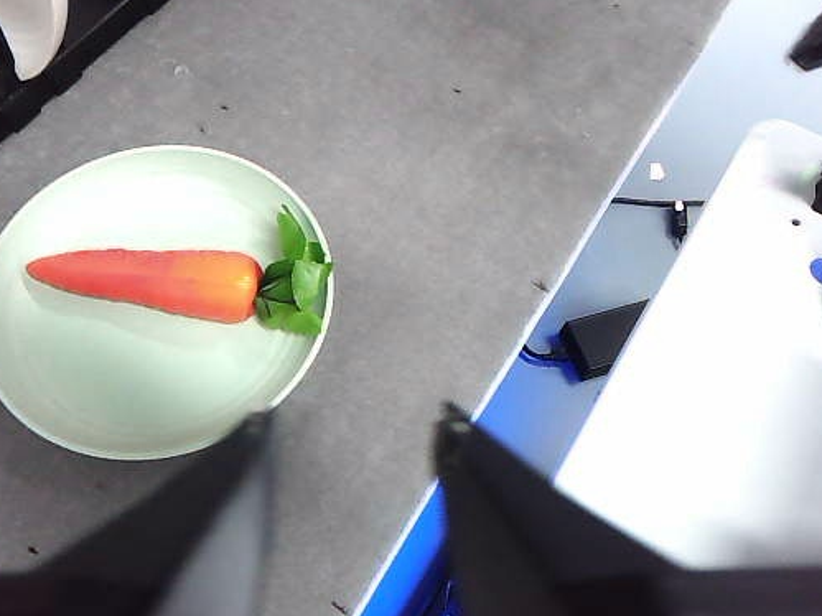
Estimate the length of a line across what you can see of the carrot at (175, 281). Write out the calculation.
True size ≈ 13.7 cm
Endpoints: (26, 268), (256, 289)
Apparent size = √((256 - 26)² + (289 - 268)²) = 231 px
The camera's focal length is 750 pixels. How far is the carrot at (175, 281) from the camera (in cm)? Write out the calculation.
Distance from the camera = focal length × true size / apparent size = 750 × 13.7 / 231 = 44.5 cm
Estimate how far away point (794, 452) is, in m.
0.41
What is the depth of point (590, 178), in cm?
50.3
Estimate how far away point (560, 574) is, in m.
0.08
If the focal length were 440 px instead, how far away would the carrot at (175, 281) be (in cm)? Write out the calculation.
Distance from the camera = focal length × true size / apparent size = 440 × 13.7 / 231 = 26.1 cm
